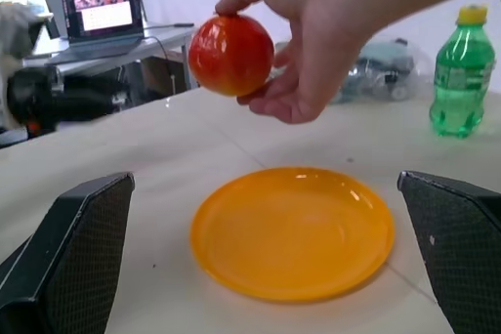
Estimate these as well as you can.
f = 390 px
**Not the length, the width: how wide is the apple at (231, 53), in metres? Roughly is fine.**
0.06 metres

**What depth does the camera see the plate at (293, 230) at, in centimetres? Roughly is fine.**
39 centimetres

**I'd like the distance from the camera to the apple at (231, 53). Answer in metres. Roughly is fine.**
0.26 metres

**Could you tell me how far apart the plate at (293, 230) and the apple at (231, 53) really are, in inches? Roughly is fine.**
8 inches

